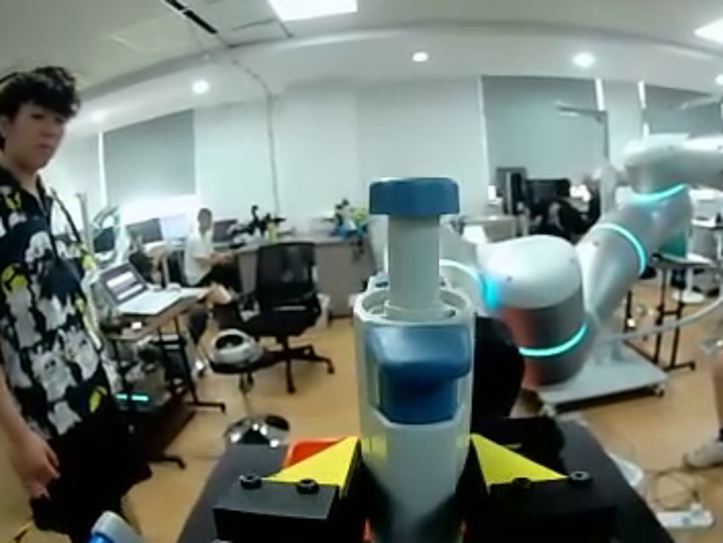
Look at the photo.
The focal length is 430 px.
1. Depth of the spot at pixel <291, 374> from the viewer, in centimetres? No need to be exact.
279 centimetres or so.
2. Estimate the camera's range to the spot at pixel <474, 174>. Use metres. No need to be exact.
Its depth is about 5.15 metres.
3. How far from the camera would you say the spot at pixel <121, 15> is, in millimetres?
I'd say 2268 millimetres.
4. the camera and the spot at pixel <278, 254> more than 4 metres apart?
no
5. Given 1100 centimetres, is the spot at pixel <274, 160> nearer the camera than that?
yes
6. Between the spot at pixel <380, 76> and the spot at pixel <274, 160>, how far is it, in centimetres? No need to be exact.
Approximately 165 centimetres.
